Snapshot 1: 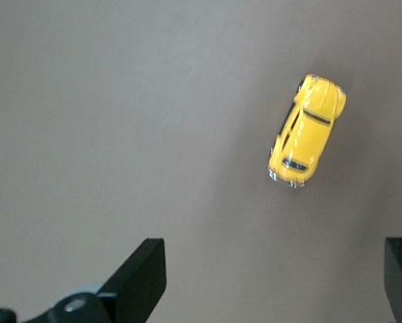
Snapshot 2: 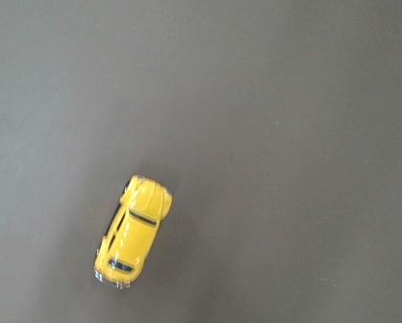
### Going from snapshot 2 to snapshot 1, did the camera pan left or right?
left

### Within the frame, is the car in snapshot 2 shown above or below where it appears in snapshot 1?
below

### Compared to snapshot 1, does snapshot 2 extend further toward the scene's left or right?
right

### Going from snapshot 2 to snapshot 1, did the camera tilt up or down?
down

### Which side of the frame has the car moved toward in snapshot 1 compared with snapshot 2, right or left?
right

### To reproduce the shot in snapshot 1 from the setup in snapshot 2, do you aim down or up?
down

